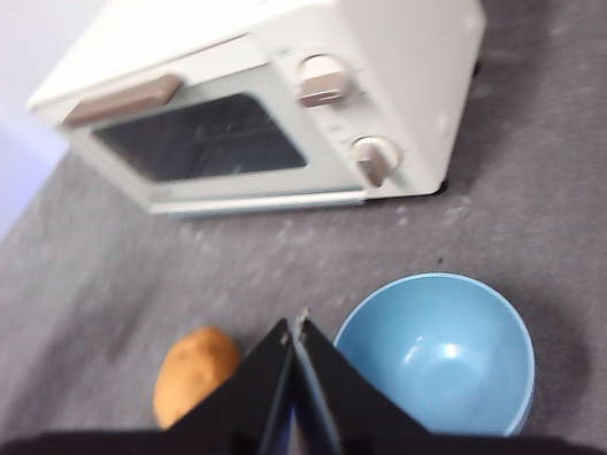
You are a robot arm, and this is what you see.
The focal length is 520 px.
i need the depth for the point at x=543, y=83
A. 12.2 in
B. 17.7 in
B
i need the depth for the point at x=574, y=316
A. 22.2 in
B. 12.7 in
B
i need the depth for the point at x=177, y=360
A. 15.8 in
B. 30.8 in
A
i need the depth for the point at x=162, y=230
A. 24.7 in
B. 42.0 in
A
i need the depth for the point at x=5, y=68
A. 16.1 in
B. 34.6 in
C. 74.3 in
B
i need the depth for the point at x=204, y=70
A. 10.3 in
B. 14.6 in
B
